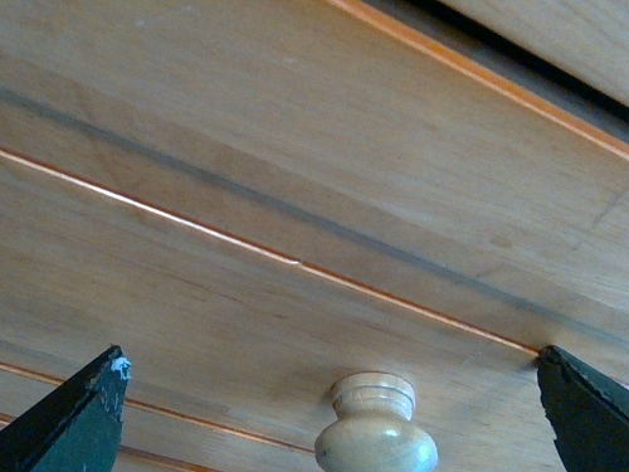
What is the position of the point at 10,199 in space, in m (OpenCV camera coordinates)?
(-0.050, -0.006, 0.079)

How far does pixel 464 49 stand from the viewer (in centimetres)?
6.4

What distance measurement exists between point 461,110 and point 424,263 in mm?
29

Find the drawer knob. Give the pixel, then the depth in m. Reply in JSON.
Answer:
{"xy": [376, 447], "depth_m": 0.098}

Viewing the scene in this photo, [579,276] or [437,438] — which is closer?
[579,276]

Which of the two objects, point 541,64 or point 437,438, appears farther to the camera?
point 437,438

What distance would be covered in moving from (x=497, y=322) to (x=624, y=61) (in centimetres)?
5.0

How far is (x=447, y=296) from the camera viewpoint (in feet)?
0.300

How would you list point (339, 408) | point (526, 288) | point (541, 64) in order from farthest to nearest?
1. point (339, 408)
2. point (526, 288)
3. point (541, 64)

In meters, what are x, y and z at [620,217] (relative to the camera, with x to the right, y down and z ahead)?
(0.045, -0.003, 0.077)

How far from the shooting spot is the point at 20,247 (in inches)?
3.43

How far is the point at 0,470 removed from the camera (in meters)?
0.061

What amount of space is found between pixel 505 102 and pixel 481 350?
0.181 feet

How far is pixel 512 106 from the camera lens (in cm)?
6.6

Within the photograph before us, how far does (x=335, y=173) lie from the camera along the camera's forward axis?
0.074 meters

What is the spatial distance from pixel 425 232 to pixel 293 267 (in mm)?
23

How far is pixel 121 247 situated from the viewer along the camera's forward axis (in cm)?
8.6

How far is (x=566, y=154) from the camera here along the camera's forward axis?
0.230ft
